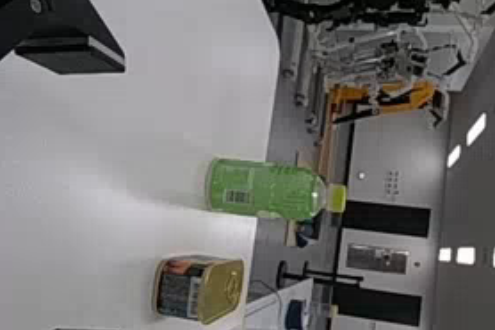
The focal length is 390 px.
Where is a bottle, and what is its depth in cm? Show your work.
Pixel: (255, 189)
Opposite edges: (206, 184), (346, 197)
Size in the image = √((346 - 206)² + (197 - 184)²) = 141 px
Physical size ≈ 15.2 cm
Distance = focal length · physical size / size in the image = 390 · 15.2 / 141 = 42.0 cm
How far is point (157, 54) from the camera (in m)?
0.306
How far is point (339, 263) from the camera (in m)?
9.867
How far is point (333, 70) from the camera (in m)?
4.671
